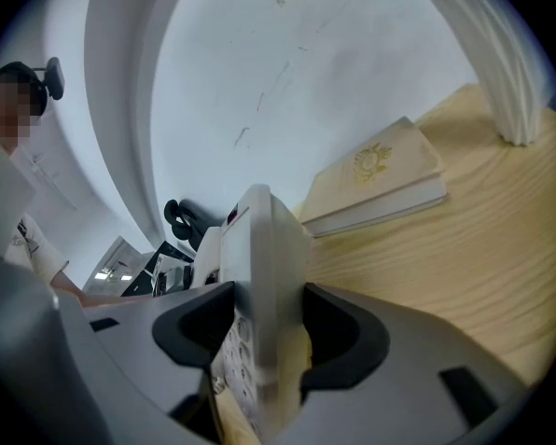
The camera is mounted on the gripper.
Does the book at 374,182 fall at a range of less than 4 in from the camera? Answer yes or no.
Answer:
No.
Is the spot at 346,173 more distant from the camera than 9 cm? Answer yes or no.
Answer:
Yes.
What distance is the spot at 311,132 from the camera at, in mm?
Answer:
265 mm.
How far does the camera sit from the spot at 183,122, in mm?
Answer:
310 mm.
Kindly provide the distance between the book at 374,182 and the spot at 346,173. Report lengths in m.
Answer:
0.070 m.
